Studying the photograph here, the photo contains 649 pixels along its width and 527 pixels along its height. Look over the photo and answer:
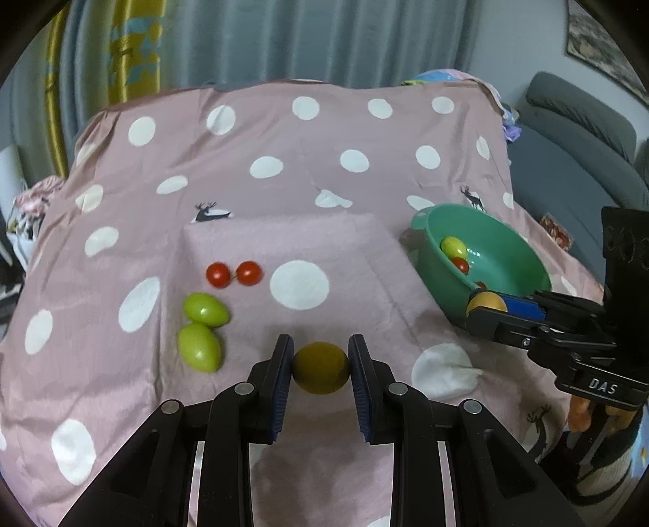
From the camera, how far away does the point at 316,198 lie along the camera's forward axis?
0.410 metres

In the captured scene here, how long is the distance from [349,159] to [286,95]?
22.6cm

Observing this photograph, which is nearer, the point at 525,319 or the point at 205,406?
the point at 205,406

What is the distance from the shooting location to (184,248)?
0.274 metres

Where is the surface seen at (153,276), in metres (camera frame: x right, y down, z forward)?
(-0.191, -0.001, 0.237)

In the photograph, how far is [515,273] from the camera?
31.1cm

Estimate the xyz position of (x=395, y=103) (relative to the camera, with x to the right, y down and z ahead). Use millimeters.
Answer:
(198, -469, 540)

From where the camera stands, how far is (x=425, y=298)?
25.4 cm

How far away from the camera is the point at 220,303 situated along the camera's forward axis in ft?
0.762

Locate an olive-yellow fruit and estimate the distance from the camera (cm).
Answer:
[320, 367], 10.1 cm

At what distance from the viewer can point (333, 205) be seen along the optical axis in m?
0.376

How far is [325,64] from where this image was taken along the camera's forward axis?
735 millimetres

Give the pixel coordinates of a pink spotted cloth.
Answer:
(243,162)

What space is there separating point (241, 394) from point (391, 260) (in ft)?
0.843

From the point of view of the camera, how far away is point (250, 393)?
0.074 m

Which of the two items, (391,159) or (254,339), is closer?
(254,339)

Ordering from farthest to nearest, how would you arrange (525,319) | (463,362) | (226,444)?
(463,362)
(525,319)
(226,444)

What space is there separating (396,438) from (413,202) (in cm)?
48.0

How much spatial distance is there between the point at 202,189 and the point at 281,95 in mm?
300
